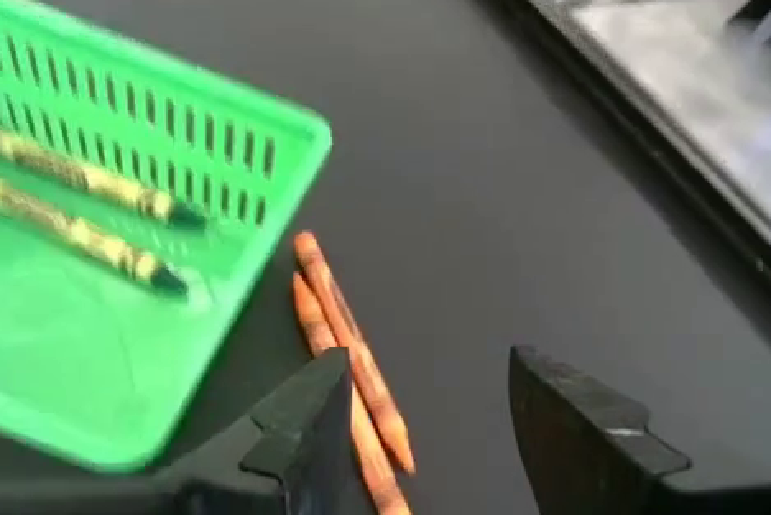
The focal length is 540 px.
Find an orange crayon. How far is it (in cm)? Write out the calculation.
Location: (375, 394)
Opposite edges: (299, 233), (413, 472)
Apparent size = √((413 − 299)² + (472 − 233)²) = 265 px
Real size ≈ 9.6 cm
Distance = focal length × real size ÷ apparent size = 540 × 9.6 ÷ 265 = 19.6 cm
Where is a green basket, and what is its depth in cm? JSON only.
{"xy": [10, 334], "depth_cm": 16.6}
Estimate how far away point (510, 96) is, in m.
0.297
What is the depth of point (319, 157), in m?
0.160
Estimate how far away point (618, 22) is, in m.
2.235
